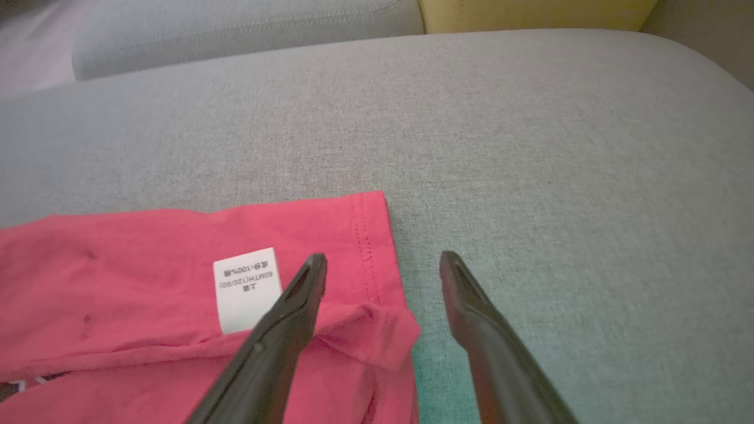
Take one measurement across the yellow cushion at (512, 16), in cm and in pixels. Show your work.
Real size ≈ 27.6 cm
Endpoints: (422, 16), (648, 16)
Size in the image = 648 − 422 = 226 px
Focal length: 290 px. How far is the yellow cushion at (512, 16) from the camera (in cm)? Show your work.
Depth = focal length × real size / size in the image = 290 × 27.6 / 226 = 35.4 cm
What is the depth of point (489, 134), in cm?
20.8
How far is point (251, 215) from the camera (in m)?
0.174
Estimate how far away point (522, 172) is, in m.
0.188
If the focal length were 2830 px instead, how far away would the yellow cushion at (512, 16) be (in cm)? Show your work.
Depth = focal length × real size / size in the image = 2830 × 27.6 / 226 = 345.6 cm
